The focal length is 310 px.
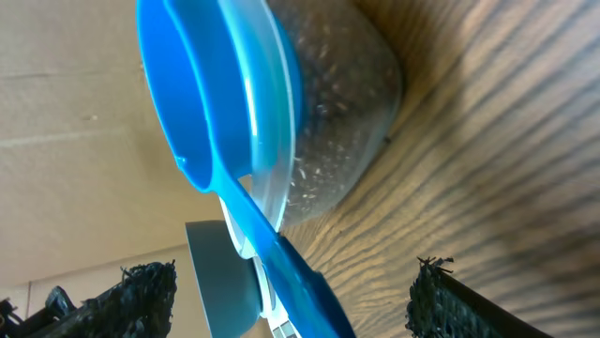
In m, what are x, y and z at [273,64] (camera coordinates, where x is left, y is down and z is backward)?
(0.007, -0.031, -0.093)

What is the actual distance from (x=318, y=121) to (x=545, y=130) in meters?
0.071

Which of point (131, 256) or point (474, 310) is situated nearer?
point (474, 310)

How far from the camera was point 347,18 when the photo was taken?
0.133m

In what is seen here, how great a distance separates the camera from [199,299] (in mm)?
1119

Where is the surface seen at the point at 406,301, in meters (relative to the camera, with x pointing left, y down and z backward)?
(-0.061, 0.075, -0.168)

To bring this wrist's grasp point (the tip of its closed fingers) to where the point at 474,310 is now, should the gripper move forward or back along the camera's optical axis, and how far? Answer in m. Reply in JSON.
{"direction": "back", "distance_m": 0.029}

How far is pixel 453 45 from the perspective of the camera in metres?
0.110

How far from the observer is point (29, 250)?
2.723ft

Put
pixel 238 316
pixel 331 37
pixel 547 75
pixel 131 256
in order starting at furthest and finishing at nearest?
pixel 131 256, pixel 238 316, pixel 331 37, pixel 547 75

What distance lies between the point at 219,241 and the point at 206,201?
0.594 meters

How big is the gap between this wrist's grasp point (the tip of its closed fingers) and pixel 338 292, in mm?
171

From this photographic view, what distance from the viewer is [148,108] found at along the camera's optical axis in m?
0.563

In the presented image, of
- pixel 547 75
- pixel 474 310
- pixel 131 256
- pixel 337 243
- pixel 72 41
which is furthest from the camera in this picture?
pixel 131 256

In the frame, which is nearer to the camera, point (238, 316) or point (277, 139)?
point (277, 139)

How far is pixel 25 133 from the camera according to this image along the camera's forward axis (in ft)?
1.699

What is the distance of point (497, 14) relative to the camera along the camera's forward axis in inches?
3.72

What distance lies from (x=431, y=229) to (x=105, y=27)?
1.604ft

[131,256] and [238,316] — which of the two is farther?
[131,256]

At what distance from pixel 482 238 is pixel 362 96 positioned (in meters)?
0.072

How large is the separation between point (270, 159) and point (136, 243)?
3.582 ft

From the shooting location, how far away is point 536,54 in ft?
0.286

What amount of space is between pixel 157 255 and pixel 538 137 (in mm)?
1282

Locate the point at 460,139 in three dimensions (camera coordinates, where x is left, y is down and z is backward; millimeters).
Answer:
(-63, -11, -116)

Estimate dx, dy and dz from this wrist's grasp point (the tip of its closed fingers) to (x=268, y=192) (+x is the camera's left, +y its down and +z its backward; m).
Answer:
(0.010, -0.026, -0.018)

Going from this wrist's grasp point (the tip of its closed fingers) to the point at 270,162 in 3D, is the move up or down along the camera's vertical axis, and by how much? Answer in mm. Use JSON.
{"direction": "up", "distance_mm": 36}

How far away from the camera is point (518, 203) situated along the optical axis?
3.97 inches
